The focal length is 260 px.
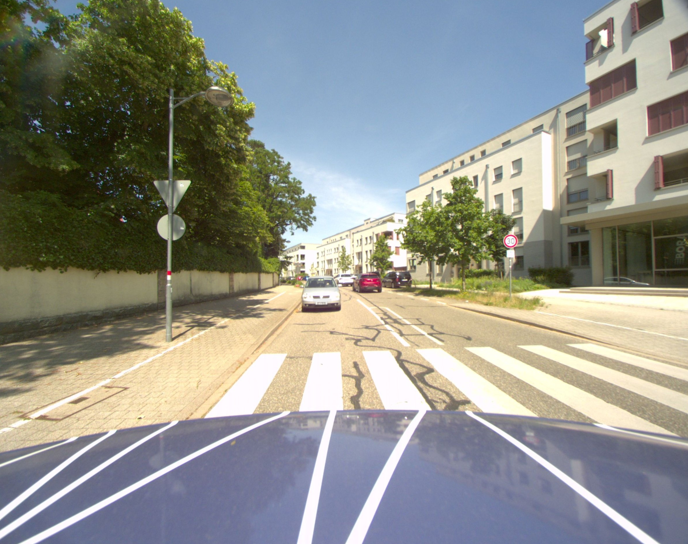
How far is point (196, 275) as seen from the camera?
12.0 metres

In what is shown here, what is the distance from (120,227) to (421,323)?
33.3ft

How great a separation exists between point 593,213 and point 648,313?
10107 mm

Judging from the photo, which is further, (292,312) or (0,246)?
(292,312)

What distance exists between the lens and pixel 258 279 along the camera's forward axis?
2107cm

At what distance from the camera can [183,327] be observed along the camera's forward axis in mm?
7645

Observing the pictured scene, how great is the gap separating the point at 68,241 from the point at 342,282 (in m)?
25.3

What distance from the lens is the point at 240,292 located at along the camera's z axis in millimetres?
16986

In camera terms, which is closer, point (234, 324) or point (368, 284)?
point (234, 324)

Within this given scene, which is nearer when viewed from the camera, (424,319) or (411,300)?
(424,319)

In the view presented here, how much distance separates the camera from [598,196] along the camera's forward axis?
17243 mm

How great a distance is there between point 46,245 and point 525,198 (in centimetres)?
3213

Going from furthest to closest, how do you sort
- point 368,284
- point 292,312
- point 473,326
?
point 368,284
point 292,312
point 473,326

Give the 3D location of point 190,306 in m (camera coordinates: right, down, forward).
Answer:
(-6.88, 1.55, 11.43)

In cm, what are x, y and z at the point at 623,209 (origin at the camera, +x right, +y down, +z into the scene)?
(1440, -321, 1434)

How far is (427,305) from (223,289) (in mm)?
10981

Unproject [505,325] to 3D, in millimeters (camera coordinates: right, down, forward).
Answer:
(4693, 1583, 7900)

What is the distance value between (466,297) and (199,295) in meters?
13.4

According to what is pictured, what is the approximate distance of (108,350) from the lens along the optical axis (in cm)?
549

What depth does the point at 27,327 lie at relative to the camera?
5761 millimetres

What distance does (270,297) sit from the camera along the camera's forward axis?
1676 cm

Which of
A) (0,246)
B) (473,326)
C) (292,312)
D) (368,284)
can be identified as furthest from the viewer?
(368,284)

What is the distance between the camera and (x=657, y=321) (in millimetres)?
7916
